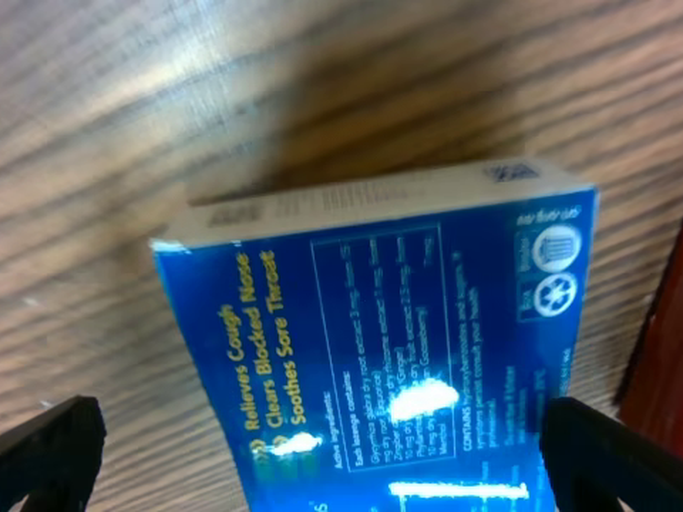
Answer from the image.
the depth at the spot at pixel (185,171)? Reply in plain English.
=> About 11 centimeters from the camera.
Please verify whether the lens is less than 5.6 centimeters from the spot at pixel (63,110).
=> no
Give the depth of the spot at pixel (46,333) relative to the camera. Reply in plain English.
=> Estimated at 12 centimeters.
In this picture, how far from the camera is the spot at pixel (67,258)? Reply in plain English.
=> That's 11 centimeters.
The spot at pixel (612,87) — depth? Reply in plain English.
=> Roughly 11 centimeters from the viewpoint.
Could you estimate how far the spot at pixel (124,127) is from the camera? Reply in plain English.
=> About 10 centimeters.
